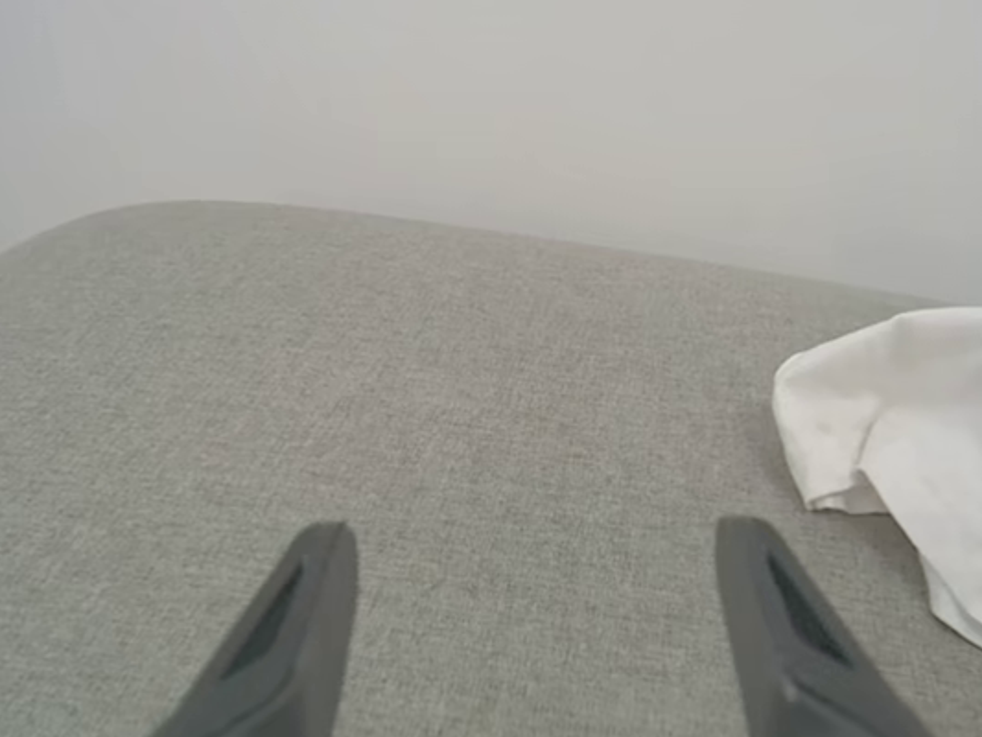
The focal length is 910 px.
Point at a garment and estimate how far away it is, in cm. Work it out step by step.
Position in the image: (951, 406)
Opposite edges: (929, 600), (968, 310)
Size in the image = √((968 - 929)² + (600 - 310)²) = 293 px
True size ≈ 7.8 cm
Distance from the camera = focal length · true size / size in the image = 910 · 7.8 / 293 = 24.2 cm
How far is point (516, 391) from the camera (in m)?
0.30
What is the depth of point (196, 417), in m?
0.29
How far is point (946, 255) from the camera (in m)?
0.58
